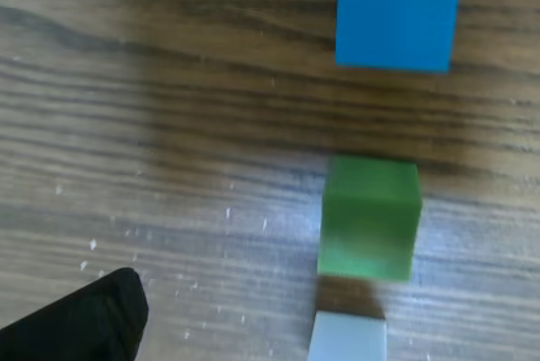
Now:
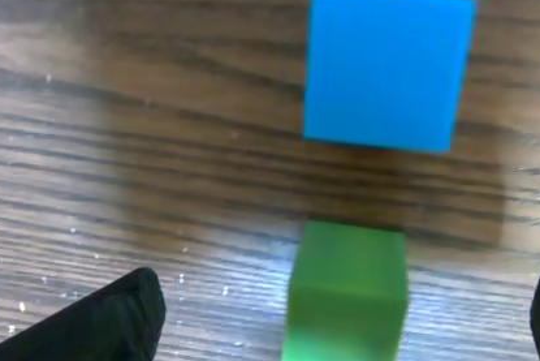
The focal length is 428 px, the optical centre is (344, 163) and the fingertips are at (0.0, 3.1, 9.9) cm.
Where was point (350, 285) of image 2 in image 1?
[373, 193]
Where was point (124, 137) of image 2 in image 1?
[183, 89]
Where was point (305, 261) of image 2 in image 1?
[335, 179]
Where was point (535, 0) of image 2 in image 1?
out of view
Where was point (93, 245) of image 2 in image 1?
[154, 186]
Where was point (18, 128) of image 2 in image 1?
[96, 84]
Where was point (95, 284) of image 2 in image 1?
[155, 222]
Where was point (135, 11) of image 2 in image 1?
out of view
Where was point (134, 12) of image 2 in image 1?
out of view
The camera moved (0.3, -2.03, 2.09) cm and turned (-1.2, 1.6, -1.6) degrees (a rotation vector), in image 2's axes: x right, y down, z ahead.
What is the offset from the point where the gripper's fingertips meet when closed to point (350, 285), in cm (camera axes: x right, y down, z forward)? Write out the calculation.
In image 1: (373, 193)
Lens distortion: small
Without the rotation = (373, 193) rotated by (1.2, -1.6, 1.6) degrees = (360, 185)
Disparity in y = 185 − 285 = -100 px
Pixels from centre = 185 − 163 = 22 px
Depth = (focal length × move down − pixels from centre × move ahead) / disparity = (428 × (-2.03) − 22 × 2.09) / (-100) = (-868.84 − 45.98) / (-100) = -914.82 / (-100) = 9.1 cm
Right of the camera = (x − centre x) × depth / focal length = (350 − 344) × 9.1 / 428 = 0.1 cm
Down from the camera = (y − centre y) × depth / focal length = (285 − 163) × 9.1 / 428 = 2.6 cm
From the fingertips = (right, down, depth) − fingertips = (0.1, 2.6, 9.1) − (0.0, 3.1, 9.9) = (0.1, -0.5, -0.8) cm
Would the fingertips close on that exact spot? yes
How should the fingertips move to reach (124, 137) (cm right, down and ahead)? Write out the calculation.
In image 1: (183, 89)
Lens distortion: small
Without the rotation = (183, 89) rotated by (1.2, -1.6, 1.6) degrees = (171, 74)
Disparity in y = 74 − 137 = -63 px
Pixels from centre = 74 − 163 = -89 px
Depth = (focal length × move down − pixels from centre × move ahead) / disparity = (428 × (-2.03) − (-89) × 2.09) / (-63) = (-868.84 − (-186.01)) / (-63) = -682.83 / (-63) = 10.8 cm
Right of the camera = (x − centre x) × depth / focal length = (124 − 344) × 10.8 / 428 = -5.6 cm
Down from the camera = (y − centre y) × depth / focal length = (137 − 163) × 10.8 / 428 = -0.7 cm
From the fingertips = (right, down, depth) − fingertips = (-5.6, -0.7, 10.8) − (0.0, 3.1, 9.9) = (-5.6, -3.8, 0.9) cm
Would the fingertips close on that exact spot? no
